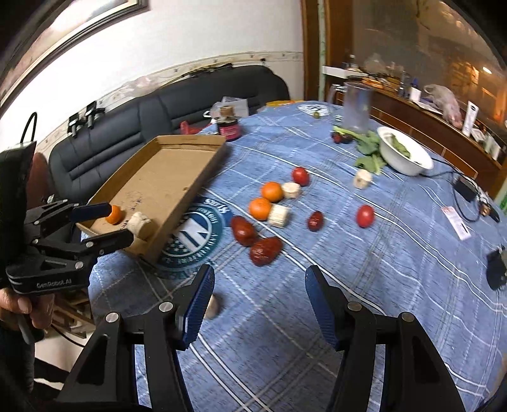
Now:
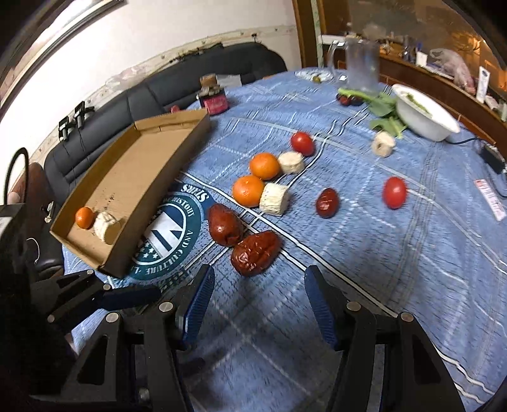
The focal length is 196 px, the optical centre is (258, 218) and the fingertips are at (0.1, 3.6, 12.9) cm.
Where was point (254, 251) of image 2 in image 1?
[265, 248]
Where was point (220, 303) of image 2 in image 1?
[239, 283]
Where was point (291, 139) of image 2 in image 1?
[292, 172]
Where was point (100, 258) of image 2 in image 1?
[138, 249]
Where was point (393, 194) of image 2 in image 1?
[363, 217]
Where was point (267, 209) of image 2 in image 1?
[273, 222]
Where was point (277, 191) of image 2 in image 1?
[280, 210]
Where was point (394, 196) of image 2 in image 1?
[364, 219]
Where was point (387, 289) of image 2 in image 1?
[354, 280]
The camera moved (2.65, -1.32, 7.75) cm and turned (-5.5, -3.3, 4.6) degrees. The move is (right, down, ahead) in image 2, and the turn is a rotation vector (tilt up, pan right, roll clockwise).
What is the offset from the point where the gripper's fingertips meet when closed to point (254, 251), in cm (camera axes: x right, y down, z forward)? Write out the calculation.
Match in image 1: (265, 248)
Lens distortion: small
With the camera's turn undone = (265, 248) rotated by (5.5, 3.3, -4.6) degrees = (278, 228)
Disparity in x = 278 - 254 = 24 px
Pixels from centre = 278 - 258 = 20 px
Depth = (focal length * move right - pixels from centre * move ahead) / disparity = (196 * 2.65 - 20 * 7.75) / 24 = (519.4 - 155) / 24 = 364.4 / 24 = 15.2 cm
Right of the camera = (x - centre x) * depth / focal length = (254 - 258) * 15.2 / 196 = -0.3 cm
Down from the camera = (y - centre y) * depth / focal length = (251 - 218) * 15.2 / 196 = 2.6 cm
From the fingertips = (right, down, depth) - fingertips = (-0.3, 2.6, 15.2) - (0.1, 3.6, 12.9) = (-0.4, -1.0, 2.3) cm
Between the fingers? no
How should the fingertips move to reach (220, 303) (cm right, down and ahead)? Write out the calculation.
Match in image 1: (239, 283)
Lens distortion: too large to triangulate
Estimated depth ≈ 14.5 cm
Right of the camera ≈ -3.0 cm
Down from the camera ≈ 6.9 cm
From the fingertips = (right, down, depth) - fingertips = (-3.0, 6.9, 14.5) - (0.1, 3.6, 12.9) = (-3.1, 3.3, 1.6) cm
Between the fingers? no
